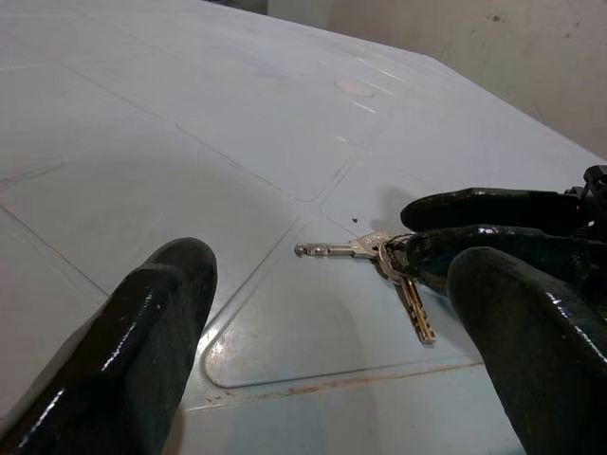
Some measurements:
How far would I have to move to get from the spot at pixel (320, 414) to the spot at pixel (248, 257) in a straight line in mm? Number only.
69
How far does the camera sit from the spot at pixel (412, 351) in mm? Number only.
141
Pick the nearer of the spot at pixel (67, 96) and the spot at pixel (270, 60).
spot at pixel (67, 96)
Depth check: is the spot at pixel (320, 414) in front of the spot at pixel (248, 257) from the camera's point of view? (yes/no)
yes
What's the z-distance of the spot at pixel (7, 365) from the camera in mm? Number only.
99
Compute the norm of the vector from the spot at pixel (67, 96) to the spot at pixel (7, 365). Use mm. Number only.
193
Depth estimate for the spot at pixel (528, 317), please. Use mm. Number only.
72
